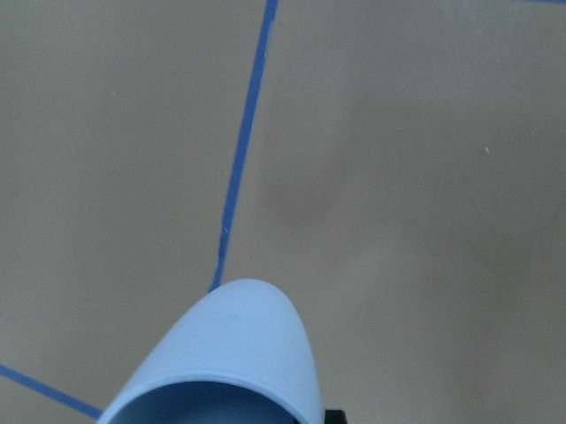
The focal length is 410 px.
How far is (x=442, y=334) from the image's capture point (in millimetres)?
296

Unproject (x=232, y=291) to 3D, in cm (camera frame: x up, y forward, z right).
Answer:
(-3.4, 17.4, -2.2)

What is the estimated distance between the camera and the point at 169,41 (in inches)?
13.87

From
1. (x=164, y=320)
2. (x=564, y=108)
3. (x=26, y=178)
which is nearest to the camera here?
(x=564, y=108)

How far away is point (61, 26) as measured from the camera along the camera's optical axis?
0.383m

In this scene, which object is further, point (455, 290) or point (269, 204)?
point (269, 204)

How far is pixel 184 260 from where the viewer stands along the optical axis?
0.351 m

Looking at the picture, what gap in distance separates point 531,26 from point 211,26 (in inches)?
9.43

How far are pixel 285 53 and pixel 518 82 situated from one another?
17.1 cm

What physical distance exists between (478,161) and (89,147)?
32.9 centimetres

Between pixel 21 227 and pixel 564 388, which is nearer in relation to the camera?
pixel 564 388

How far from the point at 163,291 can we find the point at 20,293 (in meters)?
0.161

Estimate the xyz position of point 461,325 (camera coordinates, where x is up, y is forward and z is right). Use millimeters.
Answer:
(-83, 292, 128)

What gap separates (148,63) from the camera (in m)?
0.358

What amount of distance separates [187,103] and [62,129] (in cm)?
13.3

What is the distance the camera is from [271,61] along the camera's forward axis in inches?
12.91

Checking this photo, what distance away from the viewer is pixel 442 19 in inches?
11.52

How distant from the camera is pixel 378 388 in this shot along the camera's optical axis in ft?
1.009

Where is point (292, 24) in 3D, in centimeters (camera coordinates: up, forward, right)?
(14.8, 32.3, 0.7)

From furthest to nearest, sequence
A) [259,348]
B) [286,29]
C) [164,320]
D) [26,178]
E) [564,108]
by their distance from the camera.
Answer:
1. [26,178]
2. [164,320]
3. [286,29]
4. [564,108]
5. [259,348]

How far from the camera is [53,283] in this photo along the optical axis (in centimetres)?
39.1

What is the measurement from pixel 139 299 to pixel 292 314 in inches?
9.20
